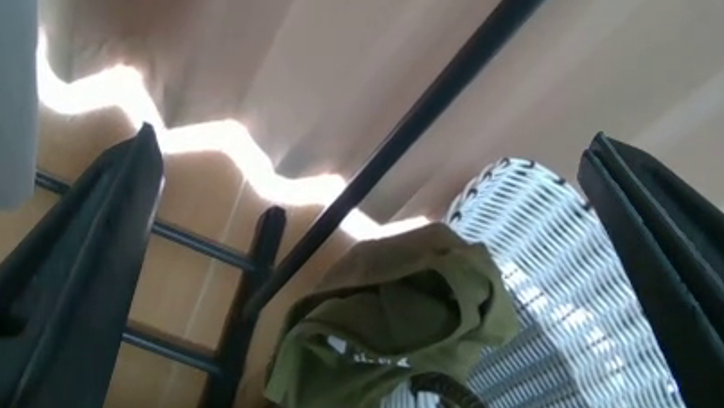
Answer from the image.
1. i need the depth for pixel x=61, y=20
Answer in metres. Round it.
It's about 0.76 m away.
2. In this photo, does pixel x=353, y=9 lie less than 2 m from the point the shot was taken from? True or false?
True
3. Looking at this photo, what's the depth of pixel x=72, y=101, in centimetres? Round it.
Maybe 80 cm.
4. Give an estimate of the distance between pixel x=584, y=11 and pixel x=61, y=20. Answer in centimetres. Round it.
That's roughly 68 cm.
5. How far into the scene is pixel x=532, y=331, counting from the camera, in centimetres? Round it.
It's about 68 cm away.
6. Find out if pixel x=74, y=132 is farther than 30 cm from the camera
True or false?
True
